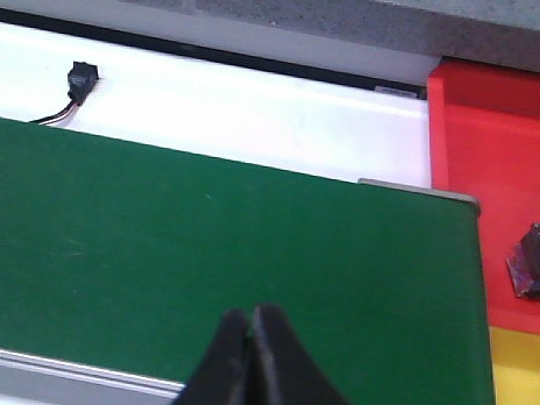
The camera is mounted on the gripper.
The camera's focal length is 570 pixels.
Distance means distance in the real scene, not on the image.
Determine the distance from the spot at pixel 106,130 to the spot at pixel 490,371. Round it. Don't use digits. Thirty-three centimetres.
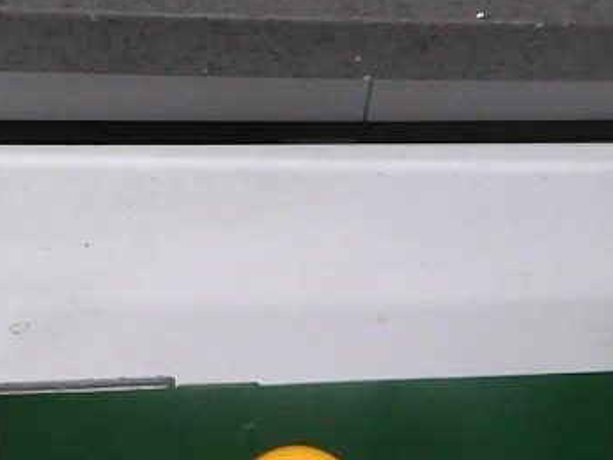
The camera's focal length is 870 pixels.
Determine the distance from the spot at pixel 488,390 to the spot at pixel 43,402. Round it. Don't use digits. Seventeen centimetres.
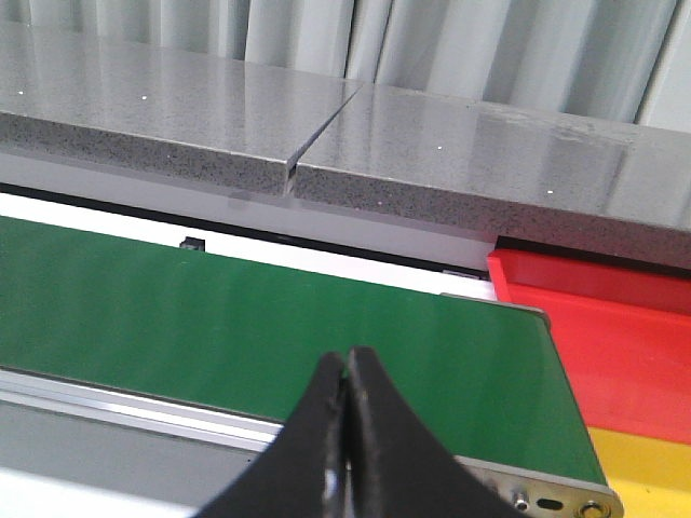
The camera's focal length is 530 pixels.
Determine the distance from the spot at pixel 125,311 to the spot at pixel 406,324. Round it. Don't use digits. Seventeen centimetres.
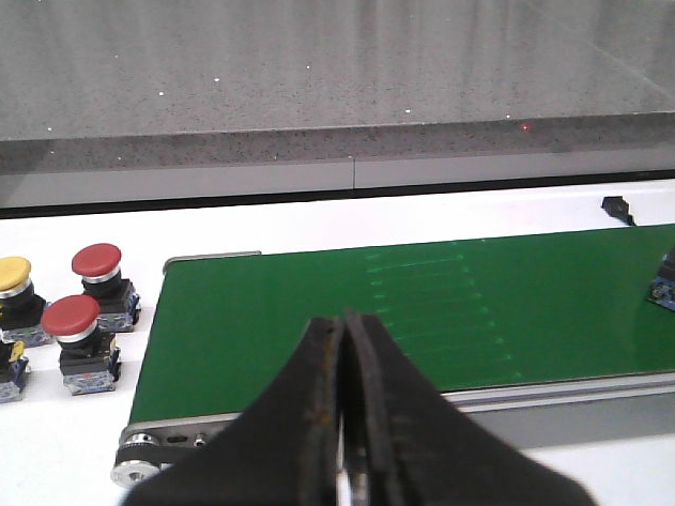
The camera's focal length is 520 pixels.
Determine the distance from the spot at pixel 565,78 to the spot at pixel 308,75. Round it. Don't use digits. Thirty-three centimetres.
